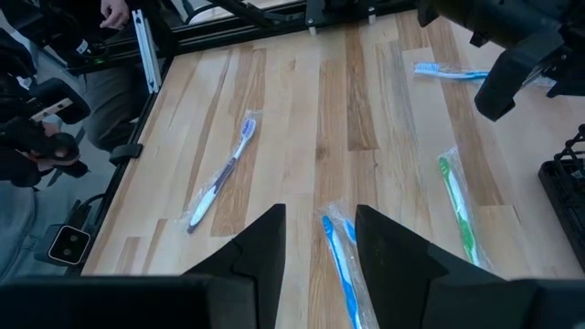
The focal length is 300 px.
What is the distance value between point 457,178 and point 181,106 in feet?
1.497

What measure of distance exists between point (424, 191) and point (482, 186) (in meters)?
0.060

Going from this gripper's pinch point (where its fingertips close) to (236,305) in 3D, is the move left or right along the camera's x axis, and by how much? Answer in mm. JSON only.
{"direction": "left", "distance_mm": 19}

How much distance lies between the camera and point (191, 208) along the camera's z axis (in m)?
0.410

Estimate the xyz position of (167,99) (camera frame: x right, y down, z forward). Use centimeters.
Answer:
(-23.8, -12.6, 56.3)

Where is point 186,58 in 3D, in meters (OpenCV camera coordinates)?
(-0.225, -0.227, 0.624)

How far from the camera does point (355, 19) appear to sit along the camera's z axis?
0.529m

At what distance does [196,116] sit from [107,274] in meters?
0.272

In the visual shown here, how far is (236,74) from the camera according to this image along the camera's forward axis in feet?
1.798

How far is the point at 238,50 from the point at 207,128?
0.638ft

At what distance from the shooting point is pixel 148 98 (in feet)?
1.880

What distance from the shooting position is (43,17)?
24.37 inches

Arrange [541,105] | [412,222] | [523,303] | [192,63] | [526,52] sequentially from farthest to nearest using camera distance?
[192,63]
[541,105]
[412,222]
[526,52]
[523,303]

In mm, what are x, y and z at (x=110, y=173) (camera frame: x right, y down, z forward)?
(-312, 13, 504)

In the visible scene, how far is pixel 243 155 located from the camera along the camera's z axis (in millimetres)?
439

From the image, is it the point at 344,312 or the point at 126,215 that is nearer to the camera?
the point at 344,312

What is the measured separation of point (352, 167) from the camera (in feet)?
1.247

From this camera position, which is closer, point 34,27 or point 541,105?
point 541,105

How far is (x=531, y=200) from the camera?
304mm

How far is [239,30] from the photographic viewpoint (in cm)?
60.1

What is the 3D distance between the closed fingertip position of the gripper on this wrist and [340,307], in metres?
0.229

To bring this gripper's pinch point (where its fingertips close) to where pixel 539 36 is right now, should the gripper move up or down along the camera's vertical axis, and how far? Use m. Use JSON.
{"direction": "up", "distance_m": 0.098}

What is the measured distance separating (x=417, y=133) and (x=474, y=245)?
151mm

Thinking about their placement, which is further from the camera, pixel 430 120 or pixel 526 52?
pixel 430 120

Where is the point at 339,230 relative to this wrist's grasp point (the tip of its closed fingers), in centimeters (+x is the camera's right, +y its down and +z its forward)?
(4.3, 5.6, 22.9)

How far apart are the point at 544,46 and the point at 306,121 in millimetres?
296

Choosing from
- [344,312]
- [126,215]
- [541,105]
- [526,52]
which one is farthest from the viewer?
[126,215]
